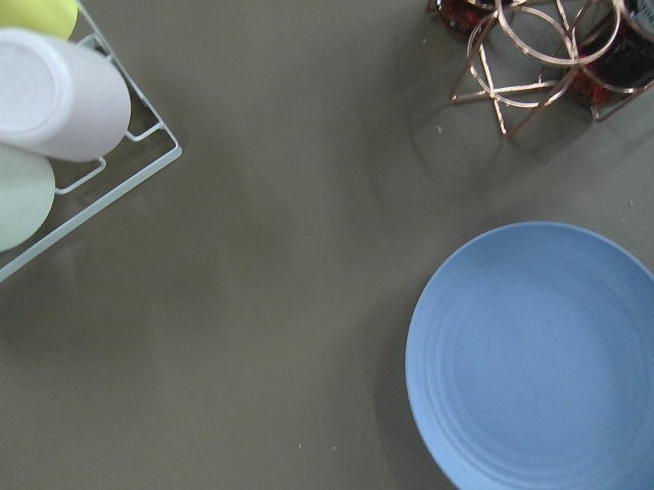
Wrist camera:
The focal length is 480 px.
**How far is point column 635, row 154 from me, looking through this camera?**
42.7 centimetres

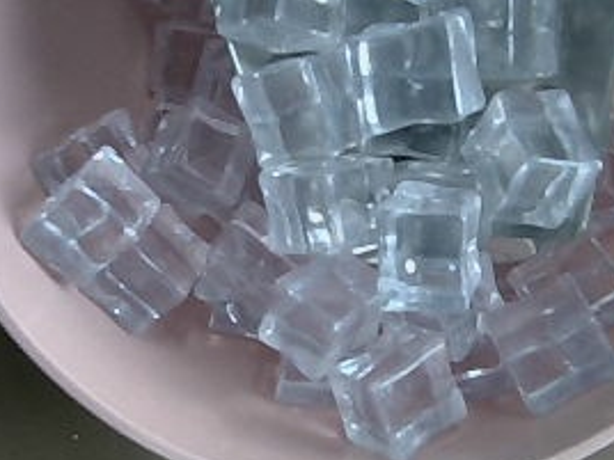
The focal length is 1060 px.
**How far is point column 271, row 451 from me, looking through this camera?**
24.4 centimetres

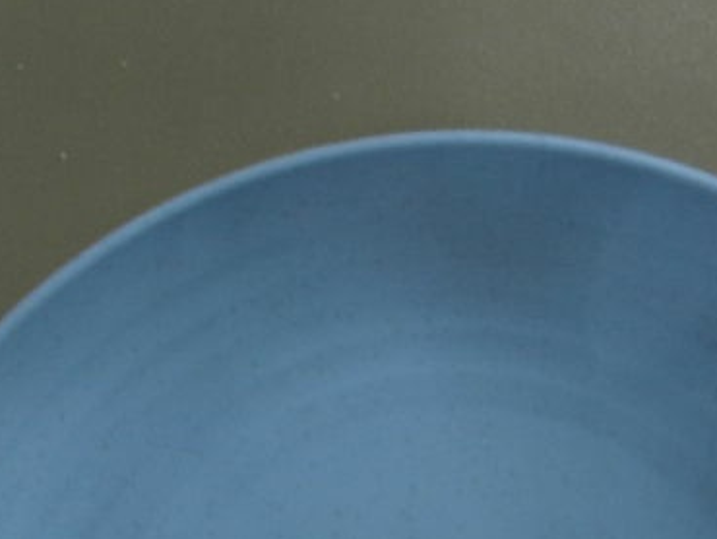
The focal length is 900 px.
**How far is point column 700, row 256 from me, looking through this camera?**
15.7 centimetres

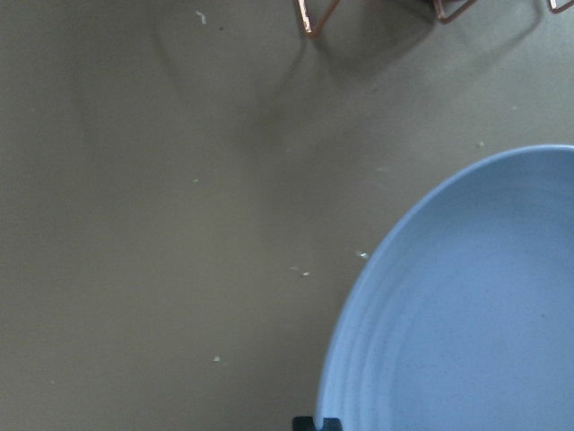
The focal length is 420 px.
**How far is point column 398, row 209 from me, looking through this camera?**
24.3 centimetres

